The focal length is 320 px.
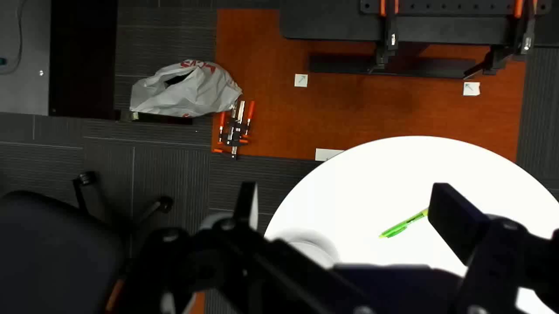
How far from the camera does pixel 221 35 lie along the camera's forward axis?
1323 millimetres

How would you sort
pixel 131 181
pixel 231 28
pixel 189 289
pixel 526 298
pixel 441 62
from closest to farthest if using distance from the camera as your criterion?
1. pixel 189 289
2. pixel 526 298
3. pixel 441 62
4. pixel 231 28
5. pixel 131 181

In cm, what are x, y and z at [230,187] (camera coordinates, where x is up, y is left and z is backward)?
(-12.4, 22.1, -136.9)

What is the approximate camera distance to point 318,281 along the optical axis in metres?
0.08

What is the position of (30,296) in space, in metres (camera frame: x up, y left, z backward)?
(-0.431, 0.779, -0.996)

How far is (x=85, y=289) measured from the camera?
974mm

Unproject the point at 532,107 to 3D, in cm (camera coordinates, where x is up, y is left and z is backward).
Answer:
(19.2, -93.3, -119.7)

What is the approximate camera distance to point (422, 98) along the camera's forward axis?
4.095 feet

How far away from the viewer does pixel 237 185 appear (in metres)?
1.36

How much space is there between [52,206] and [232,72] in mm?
791

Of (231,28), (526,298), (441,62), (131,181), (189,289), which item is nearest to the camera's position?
(189,289)

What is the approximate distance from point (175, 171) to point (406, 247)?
1.07 m

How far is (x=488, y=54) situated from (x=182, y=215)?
1.23 meters

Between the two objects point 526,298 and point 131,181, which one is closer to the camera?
point 526,298

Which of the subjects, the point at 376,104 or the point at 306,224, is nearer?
the point at 306,224

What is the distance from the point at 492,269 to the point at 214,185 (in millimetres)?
1340

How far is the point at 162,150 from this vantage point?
4.582 ft

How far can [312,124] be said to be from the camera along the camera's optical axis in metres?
1.31

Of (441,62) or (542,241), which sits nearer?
(542,241)

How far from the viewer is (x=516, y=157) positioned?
121.2 centimetres

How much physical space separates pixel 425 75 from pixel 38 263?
146.2 cm

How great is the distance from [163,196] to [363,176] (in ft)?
3.43

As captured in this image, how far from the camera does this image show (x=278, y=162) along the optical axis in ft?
4.39
